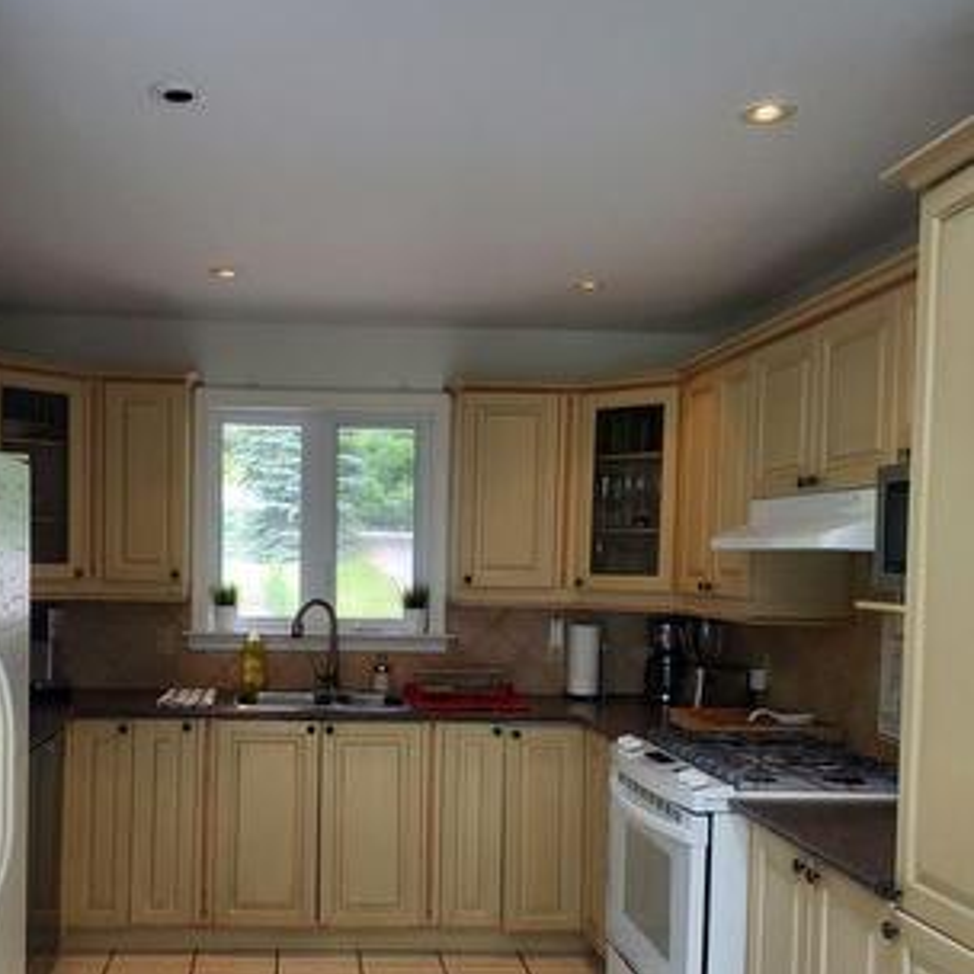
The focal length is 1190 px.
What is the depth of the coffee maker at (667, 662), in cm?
485.2
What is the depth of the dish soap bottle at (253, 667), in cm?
474.2
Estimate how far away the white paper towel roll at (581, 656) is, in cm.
487.5
